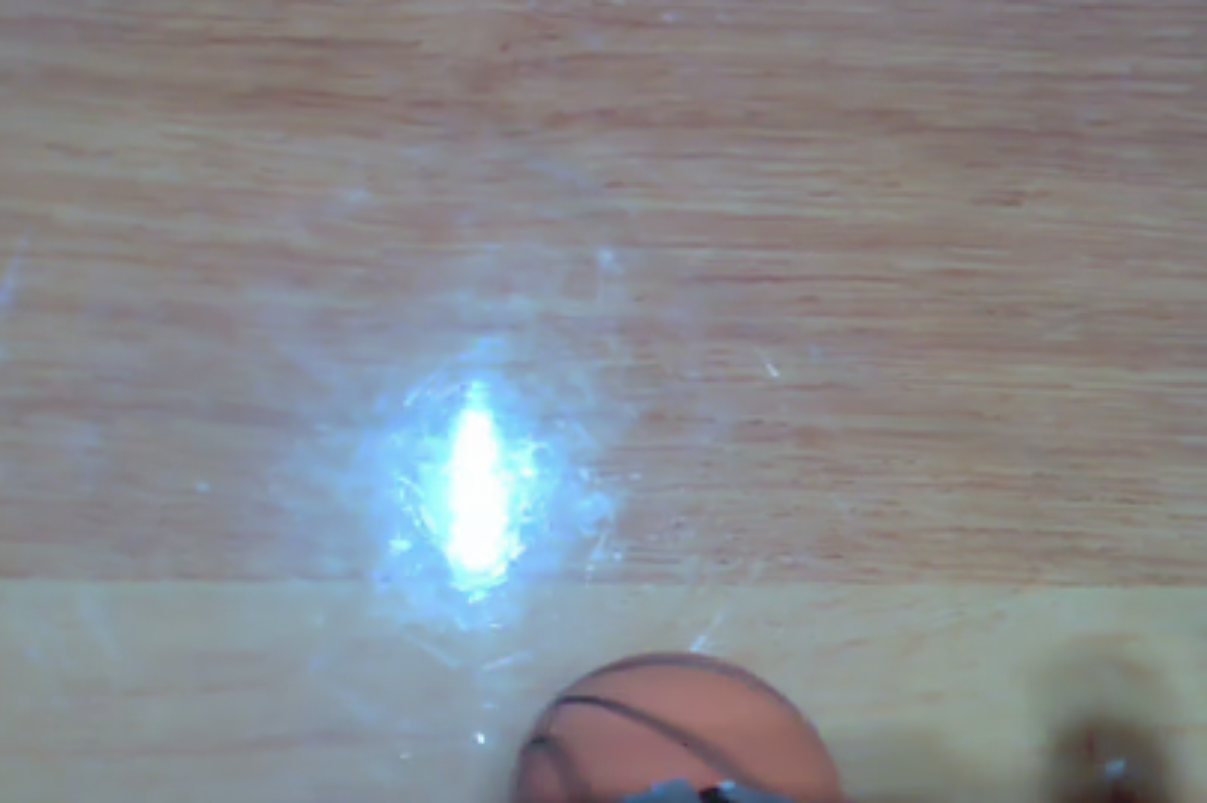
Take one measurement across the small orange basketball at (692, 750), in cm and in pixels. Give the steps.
Actual size ≈ 6.1 cm
Edges: (519, 770), (816, 736)
Size in pixels = √((816 - 519)² + (770 - 736)²) = 299 px
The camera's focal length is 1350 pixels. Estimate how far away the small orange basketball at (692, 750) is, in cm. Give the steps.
Depth = focal length × actual size / size in pixels = 1350 × 6.1 / 299 = 27.5 cm
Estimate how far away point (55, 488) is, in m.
0.29
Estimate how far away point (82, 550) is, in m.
0.29
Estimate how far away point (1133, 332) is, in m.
0.29
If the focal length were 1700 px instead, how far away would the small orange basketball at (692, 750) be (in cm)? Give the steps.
Depth = focal length × actual size / size in pixels = 1700 × 6.1 / 299 = 34.7 cm
